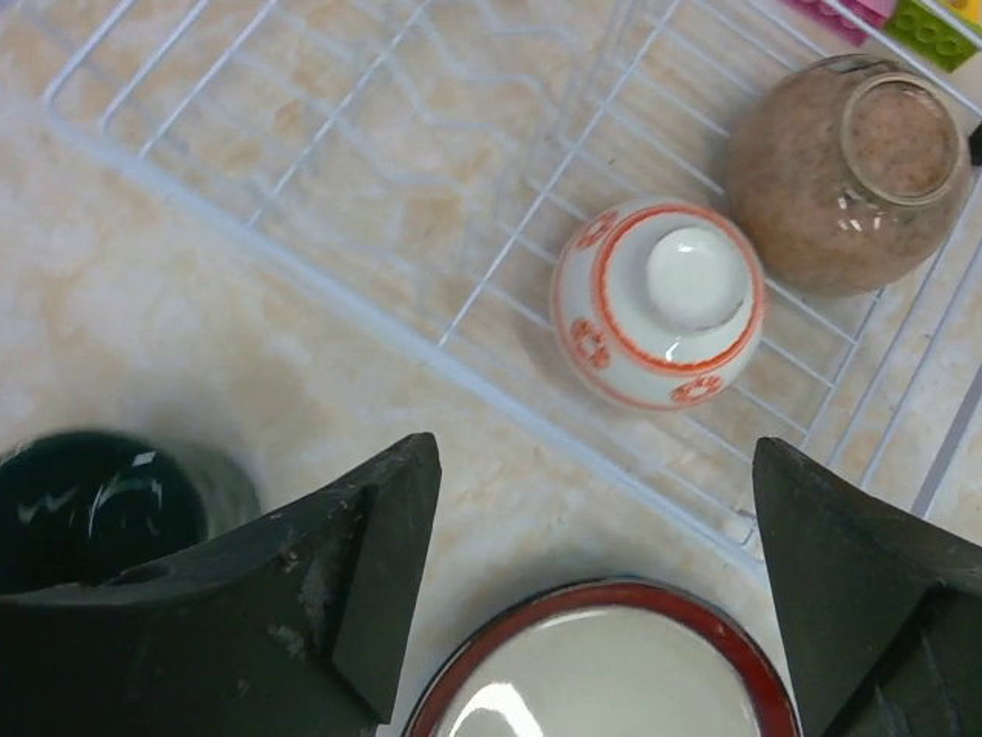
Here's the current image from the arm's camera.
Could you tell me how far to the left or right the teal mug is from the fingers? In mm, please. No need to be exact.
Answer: Close to 229mm to the left.
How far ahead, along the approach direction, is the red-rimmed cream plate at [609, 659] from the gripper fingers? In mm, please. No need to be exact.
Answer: Approximately 20mm.
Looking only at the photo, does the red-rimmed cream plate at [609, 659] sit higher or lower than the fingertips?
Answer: The red-rimmed cream plate at [609, 659] is lower in the photo.
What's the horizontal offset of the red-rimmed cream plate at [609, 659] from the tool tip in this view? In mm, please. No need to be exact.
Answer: That's 9mm to the right.
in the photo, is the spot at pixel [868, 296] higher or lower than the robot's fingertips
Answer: In the photo, the spot at pixel [868, 296] appears higher than the robot's fingertips.
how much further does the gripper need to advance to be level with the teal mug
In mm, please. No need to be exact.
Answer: The teal mug is 67mm ahead.
